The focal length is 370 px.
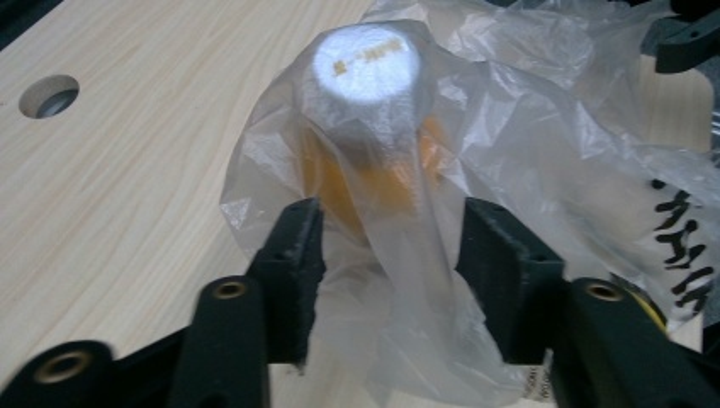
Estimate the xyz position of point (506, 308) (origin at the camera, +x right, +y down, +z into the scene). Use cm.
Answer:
(3.1, 2.2, 7.7)

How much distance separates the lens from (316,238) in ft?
0.294

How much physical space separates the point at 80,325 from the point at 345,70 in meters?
0.243

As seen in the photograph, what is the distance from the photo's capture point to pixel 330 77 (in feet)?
0.325

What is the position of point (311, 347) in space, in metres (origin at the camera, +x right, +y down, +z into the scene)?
(-0.029, 0.086, 0.221)

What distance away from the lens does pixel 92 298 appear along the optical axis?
0.778 feet

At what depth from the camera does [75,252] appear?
25.2cm

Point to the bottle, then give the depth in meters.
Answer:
[365, 77], 0.098 meters

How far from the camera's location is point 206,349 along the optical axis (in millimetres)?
53

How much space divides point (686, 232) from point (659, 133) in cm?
14.2

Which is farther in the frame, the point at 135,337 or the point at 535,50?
the point at 535,50

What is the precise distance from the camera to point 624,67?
0.279 metres

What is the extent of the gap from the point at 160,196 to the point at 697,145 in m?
0.408

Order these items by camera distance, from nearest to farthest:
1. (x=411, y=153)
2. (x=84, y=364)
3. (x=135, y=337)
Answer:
(x=84, y=364)
(x=411, y=153)
(x=135, y=337)

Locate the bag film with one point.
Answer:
(544,128)

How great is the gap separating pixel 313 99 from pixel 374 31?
2.7 centimetres

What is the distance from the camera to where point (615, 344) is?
56 mm

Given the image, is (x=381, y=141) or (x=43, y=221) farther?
(x=43, y=221)

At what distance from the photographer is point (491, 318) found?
8.4 centimetres
